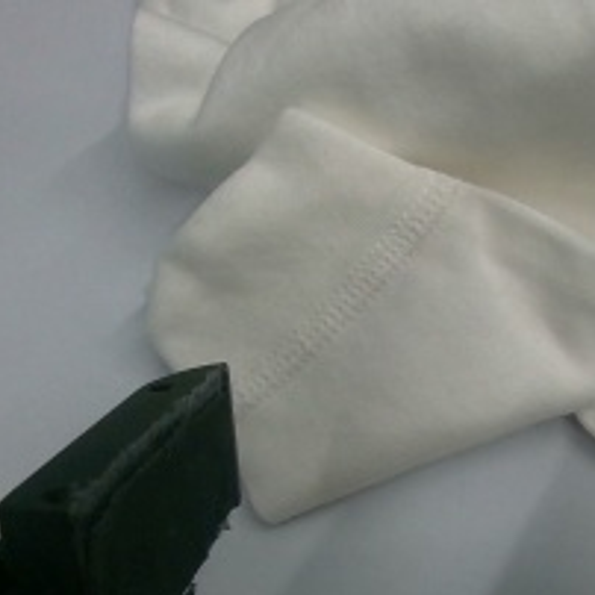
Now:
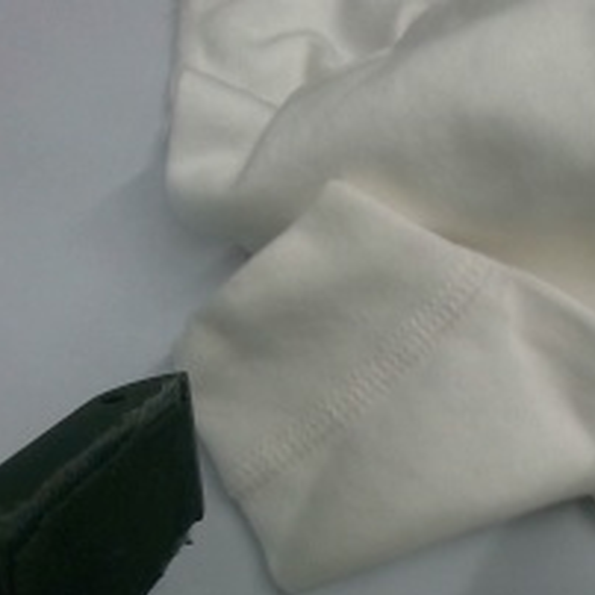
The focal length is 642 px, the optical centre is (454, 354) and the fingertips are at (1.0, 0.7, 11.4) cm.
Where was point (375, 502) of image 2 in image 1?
[351, 428]
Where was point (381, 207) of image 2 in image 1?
[339, 133]
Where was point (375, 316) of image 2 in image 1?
[341, 243]
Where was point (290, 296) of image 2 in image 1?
[253, 227]
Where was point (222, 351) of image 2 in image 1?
[192, 290]
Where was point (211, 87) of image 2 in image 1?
[166, 27]
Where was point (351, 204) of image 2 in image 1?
[309, 131]
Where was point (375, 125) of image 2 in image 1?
[328, 48]
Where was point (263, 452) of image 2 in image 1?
[238, 386]
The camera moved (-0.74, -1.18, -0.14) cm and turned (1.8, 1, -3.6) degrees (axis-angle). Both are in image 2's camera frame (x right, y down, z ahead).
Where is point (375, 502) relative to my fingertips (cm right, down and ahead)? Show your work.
In image 1: (351, 428)
Lens distortion: small
Corrected for the turn = (351, 428) rotated by (-1.8, -1, 3.6) degrees = (334, 442)
Shift in y = 442 - 502 = -60 px
Pixels from centre = 442 - 354 = 88 px
Depth = (focal length × move down - pixels from centre × move ahead) / shift = (642 × (-1.18) - 88 × (-0.14)) / (-60) = (-757.56 - (-12.32)) / (-60) = -745.24 / (-60) = 12.4 cm
Right of the camera = (x - centre x) × depth / focal length = (375 - 454) × 12.4 / 642 = -1.5 cm
Down from the camera = (y - centre y) × depth / focal length = (502 - 354) × 12.4 / 642 = 2.9 cm
From the fingertips = (right, down, depth) - fingertips = (-1.5, 2.9, 12.4) - (1.0, 0.7, 11.4) = (-2.5, 2.2, 1.0) cm
Between the fingers? no
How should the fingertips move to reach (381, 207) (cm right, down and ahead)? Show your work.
In image 1: (339, 133)
Lens distortion: small
Corrected for the turn = (339, 133) rotated by (-1.8, -1, 3.6) degrees = (342, 148)
Shift in y = 148 - 207 = -59 px
Pixels from centre = 148 - 354 = -206 px
Depth = (focal length × move down - pixels from centre × move ahead) / shift = (642 × (-1.18) - (-206) × (-0.14)) / (-59) = (-757.56 - 28.84) / (-59) = -786.4 / (-59) = 13.3 cm
Right of the camera = (x - centre x) × depth / focal length = (381 - 454) × 13.3 / 642 = -1.5 cm
Down from the camera = (y - centre y) × depth / focal length = (207 - 354) × 13.3 / 642 = -3.0 cm
From the fingertips = (right, down, depth) - fingertips = (-1.5, -3.0, 13.3) - (1.0, 0.7, 11.4) = (-2.5, -3.7, 1.9) cm
Between the fingers? no
